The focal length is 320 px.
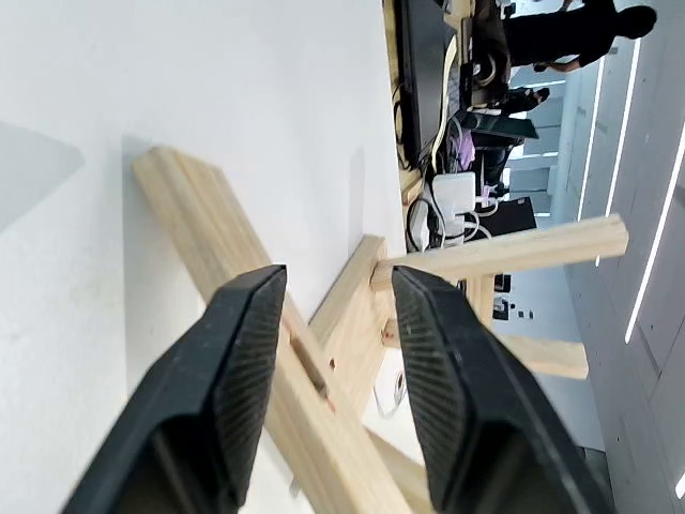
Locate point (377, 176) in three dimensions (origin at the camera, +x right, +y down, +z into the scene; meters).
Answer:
(0.047, -0.113, 0.410)

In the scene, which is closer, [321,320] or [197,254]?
[197,254]

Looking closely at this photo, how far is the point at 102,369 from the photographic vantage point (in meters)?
0.136

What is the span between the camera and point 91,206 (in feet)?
0.426

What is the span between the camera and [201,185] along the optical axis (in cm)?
14.7

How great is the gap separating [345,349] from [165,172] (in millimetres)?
201

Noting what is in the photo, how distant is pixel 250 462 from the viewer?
73 mm

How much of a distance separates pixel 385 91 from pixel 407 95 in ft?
0.383

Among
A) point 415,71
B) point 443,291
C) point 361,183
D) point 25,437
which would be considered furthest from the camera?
point 415,71

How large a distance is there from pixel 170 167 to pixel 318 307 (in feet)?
0.586

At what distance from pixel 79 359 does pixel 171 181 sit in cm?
8.0

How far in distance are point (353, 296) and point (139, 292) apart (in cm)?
18.4

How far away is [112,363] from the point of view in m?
0.139

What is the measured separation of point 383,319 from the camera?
37.5 cm

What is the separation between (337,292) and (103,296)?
0.195 meters

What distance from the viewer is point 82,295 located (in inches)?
5.06

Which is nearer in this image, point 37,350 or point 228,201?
point 37,350

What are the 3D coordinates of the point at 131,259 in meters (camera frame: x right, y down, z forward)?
(-0.092, -0.002, 0.143)

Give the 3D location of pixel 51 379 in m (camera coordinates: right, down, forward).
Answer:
(-0.107, 0.043, 0.120)

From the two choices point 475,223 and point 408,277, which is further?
point 475,223

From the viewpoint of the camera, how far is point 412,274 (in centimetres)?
8.8

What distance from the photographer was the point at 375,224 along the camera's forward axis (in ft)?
1.343

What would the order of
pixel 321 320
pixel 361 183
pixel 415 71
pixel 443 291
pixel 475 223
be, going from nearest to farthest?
pixel 443 291, pixel 321 320, pixel 361 183, pixel 415 71, pixel 475 223
